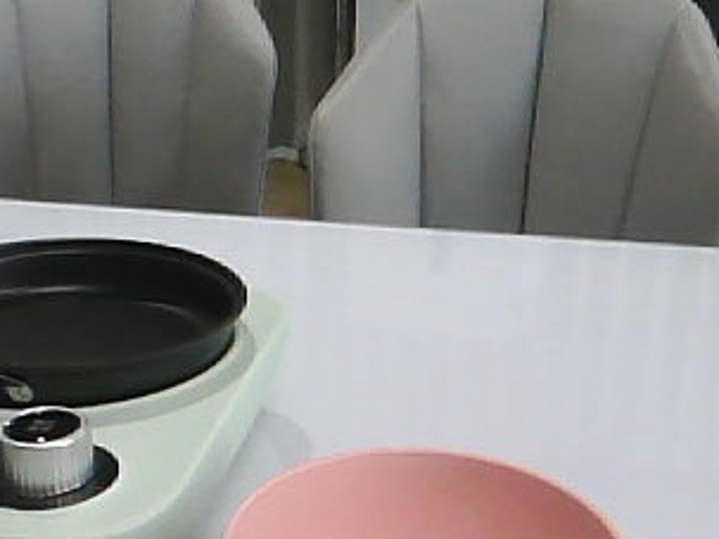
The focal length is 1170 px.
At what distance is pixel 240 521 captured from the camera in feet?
1.269

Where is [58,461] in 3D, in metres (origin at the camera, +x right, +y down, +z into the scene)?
(-0.103, 0.065, 0.394)

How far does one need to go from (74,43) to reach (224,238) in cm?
101.4

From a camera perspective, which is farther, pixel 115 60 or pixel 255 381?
pixel 115 60

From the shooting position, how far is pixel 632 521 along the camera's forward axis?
1.683ft

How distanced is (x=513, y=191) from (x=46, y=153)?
0.788 metres

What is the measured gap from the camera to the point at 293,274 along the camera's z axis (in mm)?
805

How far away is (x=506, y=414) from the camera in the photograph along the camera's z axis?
2.010 ft

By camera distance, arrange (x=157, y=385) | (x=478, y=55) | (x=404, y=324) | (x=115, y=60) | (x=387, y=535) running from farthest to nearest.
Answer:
(x=115, y=60)
(x=478, y=55)
(x=404, y=324)
(x=157, y=385)
(x=387, y=535)

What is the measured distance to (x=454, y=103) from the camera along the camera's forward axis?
4.417ft

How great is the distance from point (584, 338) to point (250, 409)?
286 mm

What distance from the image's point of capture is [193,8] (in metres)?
1.770

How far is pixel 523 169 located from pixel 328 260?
1.870 feet

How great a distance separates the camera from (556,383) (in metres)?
0.652

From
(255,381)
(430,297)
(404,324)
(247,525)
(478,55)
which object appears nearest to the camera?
(247,525)

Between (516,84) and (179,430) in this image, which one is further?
(516,84)

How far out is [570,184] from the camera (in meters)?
1.332

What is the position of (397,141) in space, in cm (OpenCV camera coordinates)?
(4.3, -14.4, 132.6)

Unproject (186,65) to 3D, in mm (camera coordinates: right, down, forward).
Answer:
(-262, -307, 1782)

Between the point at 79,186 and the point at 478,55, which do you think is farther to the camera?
the point at 79,186

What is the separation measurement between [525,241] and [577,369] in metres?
0.247

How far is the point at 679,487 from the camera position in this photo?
0.545m

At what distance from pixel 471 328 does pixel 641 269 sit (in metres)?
0.185
